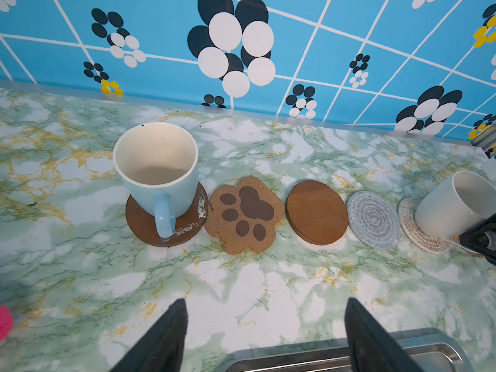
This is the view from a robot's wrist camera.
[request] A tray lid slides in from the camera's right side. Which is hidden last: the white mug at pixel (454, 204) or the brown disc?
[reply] the brown disc
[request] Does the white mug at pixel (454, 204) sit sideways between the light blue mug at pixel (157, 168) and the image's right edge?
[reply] yes
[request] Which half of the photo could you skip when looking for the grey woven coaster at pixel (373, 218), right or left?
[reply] left
